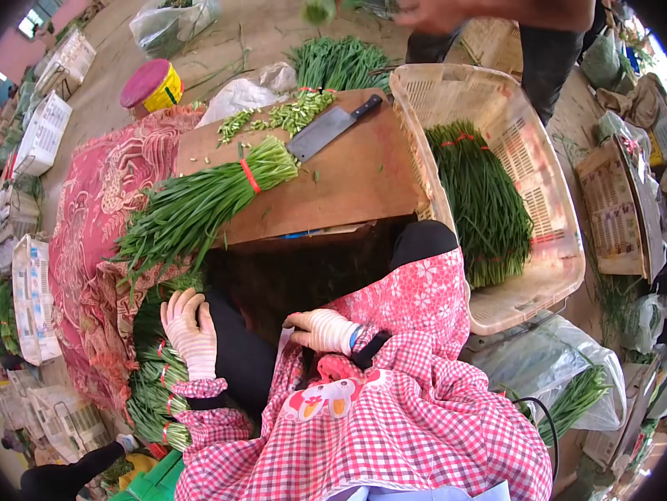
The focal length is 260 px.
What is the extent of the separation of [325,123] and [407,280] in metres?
0.422

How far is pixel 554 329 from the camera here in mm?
471

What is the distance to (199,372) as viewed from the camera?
35.4 centimetres

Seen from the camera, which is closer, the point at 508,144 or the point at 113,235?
the point at 113,235

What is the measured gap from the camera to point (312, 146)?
0.577m

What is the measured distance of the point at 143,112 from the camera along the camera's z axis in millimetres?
861

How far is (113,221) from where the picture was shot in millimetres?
544

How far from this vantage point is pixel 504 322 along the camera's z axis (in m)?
0.459

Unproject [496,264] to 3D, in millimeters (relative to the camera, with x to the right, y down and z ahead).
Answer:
(576, 49, 769)

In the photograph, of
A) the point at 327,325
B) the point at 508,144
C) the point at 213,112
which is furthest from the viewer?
the point at 213,112

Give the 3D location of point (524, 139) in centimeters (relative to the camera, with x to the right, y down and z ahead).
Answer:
(62.6, -36.3, 60.3)

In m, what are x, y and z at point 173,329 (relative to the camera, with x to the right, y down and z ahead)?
(-0.277, 0.137, 0.365)

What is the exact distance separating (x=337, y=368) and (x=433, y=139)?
792 millimetres

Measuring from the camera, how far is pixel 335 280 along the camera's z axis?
0.810 metres

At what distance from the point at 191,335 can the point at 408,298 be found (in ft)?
1.214

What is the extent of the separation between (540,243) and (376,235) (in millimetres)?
593

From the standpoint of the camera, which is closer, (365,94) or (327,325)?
(327,325)

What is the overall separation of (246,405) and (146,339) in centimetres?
50.0

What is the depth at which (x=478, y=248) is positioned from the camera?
72.2 cm

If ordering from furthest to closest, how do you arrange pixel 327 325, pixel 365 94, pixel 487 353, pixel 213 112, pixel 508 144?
1. pixel 213 112
2. pixel 508 144
3. pixel 365 94
4. pixel 487 353
5. pixel 327 325

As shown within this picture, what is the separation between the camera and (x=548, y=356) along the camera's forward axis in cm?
39.4

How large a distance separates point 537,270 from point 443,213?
0.547 metres

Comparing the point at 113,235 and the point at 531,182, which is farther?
the point at 531,182
